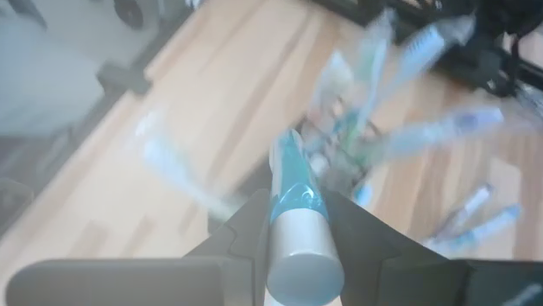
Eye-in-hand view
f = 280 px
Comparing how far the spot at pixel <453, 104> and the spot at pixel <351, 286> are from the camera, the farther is the spot at pixel <453, 104>.
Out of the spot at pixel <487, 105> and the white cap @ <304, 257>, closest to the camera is the white cap @ <304, 257>.
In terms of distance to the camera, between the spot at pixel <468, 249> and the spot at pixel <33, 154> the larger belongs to the spot at pixel <468, 249>.
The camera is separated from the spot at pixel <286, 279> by 7.8 centimeters.
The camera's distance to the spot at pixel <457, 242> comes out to 32.8 centimeters.
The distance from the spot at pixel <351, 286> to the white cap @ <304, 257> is 1.5 centimeters.
